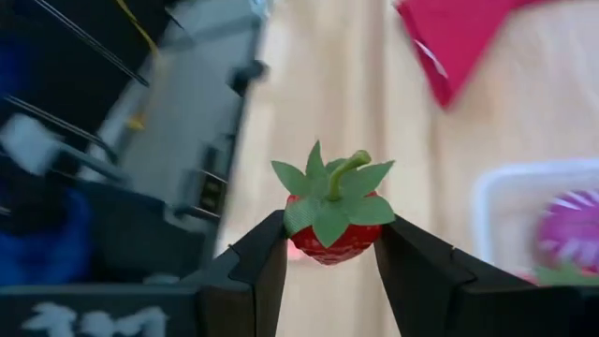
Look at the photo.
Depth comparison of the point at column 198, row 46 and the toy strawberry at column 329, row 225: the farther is the point at column 198, row 46.
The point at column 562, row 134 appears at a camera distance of 0.24 m.
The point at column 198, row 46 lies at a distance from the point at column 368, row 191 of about 2.29 m.
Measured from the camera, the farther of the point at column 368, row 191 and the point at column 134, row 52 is the point at column 134, row 52.
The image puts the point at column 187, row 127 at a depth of 1.75 m.
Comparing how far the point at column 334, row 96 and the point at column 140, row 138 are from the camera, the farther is the point at column 140, row 138.
